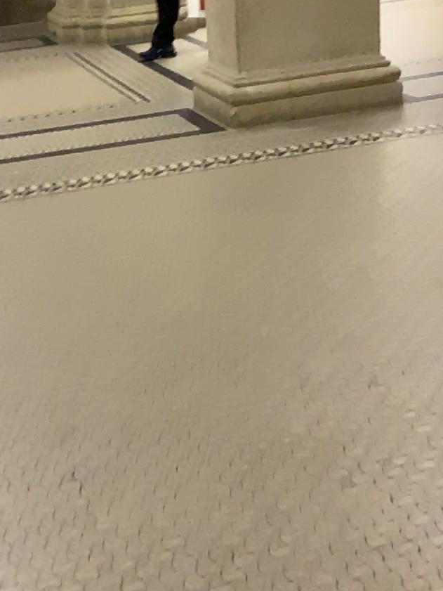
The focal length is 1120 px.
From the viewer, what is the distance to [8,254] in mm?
4234

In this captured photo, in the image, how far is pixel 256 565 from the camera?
2316 millimetres

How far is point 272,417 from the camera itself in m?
2.92

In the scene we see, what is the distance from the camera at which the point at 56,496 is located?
261 cm

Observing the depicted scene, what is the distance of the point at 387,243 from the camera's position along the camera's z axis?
13.3 feet

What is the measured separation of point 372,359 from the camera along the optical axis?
10.5 feet

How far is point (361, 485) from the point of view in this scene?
2581mm

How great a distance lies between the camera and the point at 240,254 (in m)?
4.07

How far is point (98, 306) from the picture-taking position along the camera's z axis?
3.69 metres
